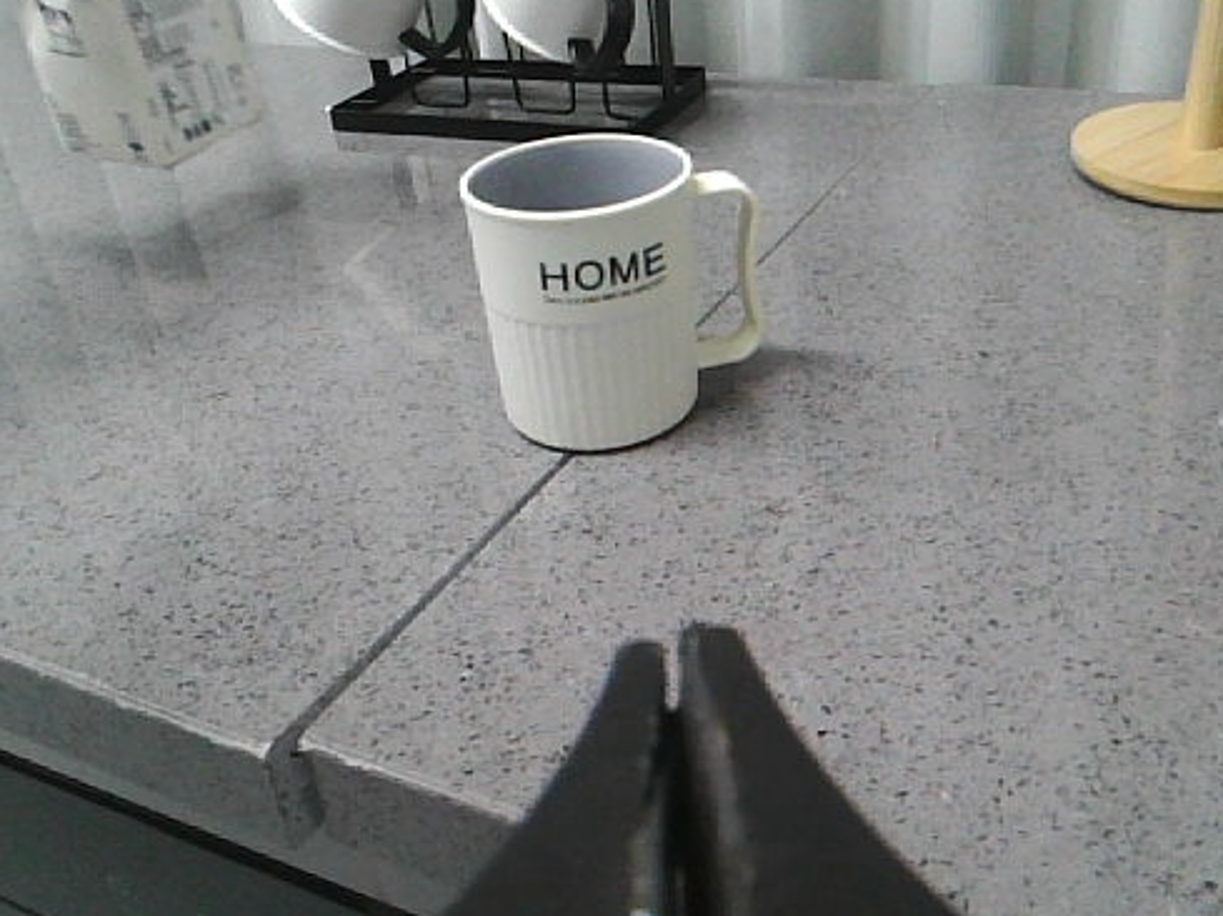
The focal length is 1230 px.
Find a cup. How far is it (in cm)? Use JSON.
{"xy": [581, 221], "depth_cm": 40.2}
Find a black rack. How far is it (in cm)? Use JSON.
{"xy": [463, 96], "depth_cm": 85.8}
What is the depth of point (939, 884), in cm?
28.5
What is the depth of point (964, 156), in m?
0.693
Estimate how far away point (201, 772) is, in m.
0.357
